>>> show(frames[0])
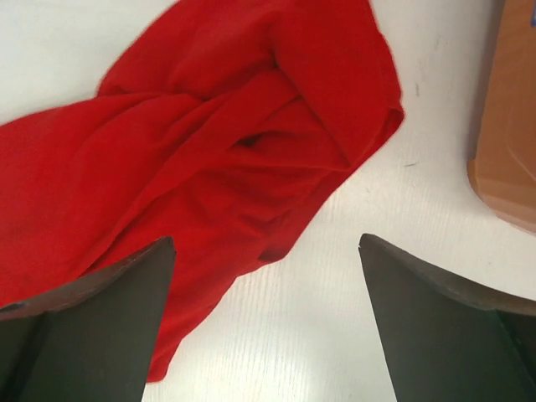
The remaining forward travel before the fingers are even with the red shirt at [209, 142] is 13.6 cm.
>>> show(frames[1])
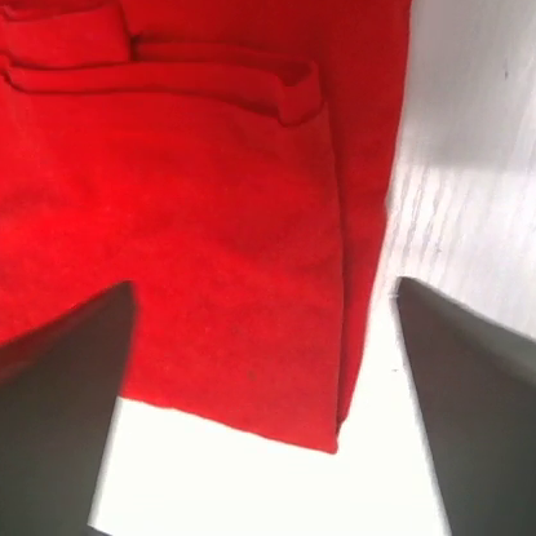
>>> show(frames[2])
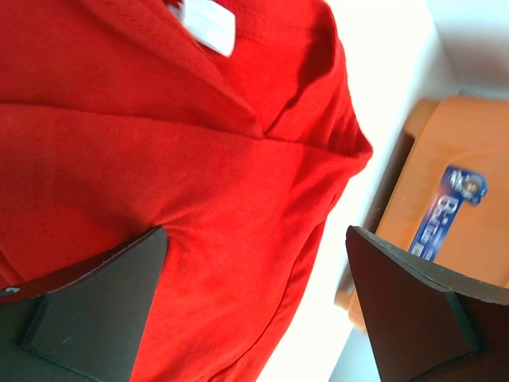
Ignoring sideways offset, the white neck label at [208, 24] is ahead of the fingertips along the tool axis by 5.2 cm.
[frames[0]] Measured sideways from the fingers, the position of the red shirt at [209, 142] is 5.0 cm to the left.
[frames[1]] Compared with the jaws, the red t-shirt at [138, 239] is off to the left.
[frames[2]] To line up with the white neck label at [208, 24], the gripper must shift left.
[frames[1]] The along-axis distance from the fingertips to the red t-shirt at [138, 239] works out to 6.2 cm.
